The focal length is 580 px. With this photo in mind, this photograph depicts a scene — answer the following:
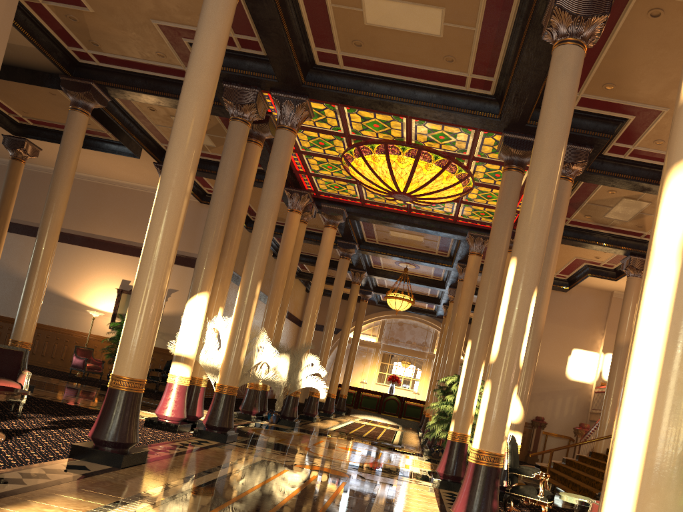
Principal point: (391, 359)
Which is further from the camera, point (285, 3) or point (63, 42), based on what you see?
point (63, 42)

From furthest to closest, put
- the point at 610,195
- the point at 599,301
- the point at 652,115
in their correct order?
1. the point at 599,301
2. the point at 610,195
3. the point at 652,115

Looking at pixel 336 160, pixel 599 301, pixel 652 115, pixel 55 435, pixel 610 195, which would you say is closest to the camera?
pixel 55 435

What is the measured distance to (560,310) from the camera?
20135mm

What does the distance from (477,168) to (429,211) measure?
3359 millimetres

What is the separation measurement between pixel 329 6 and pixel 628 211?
7.84 metres

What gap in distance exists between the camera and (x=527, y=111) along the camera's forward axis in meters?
8.76

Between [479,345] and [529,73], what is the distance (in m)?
3.99

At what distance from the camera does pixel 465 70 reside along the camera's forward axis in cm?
857

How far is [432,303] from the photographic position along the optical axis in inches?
1067

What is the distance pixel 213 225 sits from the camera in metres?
9.74

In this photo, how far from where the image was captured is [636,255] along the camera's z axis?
14.4m

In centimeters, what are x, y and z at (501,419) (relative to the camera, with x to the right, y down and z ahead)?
(118, 61, 595)

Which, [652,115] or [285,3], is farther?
[652,115]

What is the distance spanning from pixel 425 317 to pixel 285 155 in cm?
2184

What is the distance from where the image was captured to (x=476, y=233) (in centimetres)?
1508

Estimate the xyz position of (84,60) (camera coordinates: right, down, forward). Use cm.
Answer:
(-565, -551, 1067)

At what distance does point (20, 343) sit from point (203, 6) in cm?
722

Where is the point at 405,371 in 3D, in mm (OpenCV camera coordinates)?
(1020, 670, 31351)

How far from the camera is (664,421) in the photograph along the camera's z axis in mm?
1909

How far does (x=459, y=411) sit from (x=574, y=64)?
5164mm

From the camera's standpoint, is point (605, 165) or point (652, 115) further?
point (605, 165)

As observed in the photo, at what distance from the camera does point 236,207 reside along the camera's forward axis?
417 inches
